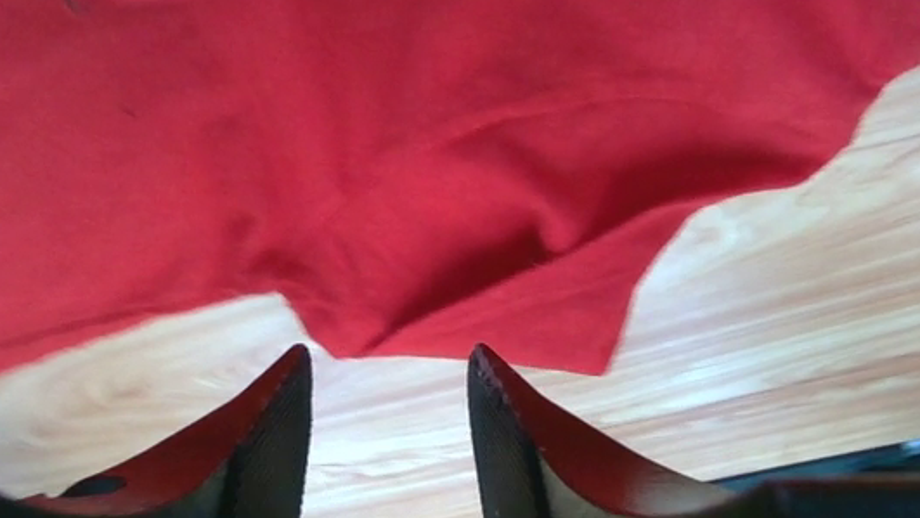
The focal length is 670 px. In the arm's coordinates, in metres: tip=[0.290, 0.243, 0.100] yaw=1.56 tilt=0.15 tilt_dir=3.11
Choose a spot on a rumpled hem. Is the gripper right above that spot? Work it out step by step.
Rumpled hem: at (421, 297)
Going straight down, the gripper lands at: (392, 180)
Gap right in the image ≈ 0.009 m
Gap up in the image ≈ -0.043 m
Image right, in the arm's axes = (cos(yaw), sin(yaw)) = (cos(1.56), sin(1.56)) = (0.011, 1.000)
Image up, in the arm's axes = (-sin(yaw), cos(yaw)) = (-1.000, 0.011)
Move = gap right × image right + gap up × image up = 0.009 × (0.011, 1.000) + (-0.043) × (-1.000, 0.011) = (0.043, 0.009) m
New position = tip + move = (0.290, 0.243) + (0.043, 0.009) = (0.333, 0.252) m
Distance to move = √(0.043² + 0.009²) = 0.044 m
Lined up (within 0.02 m)? 0.044 ≥ 0.02, so no
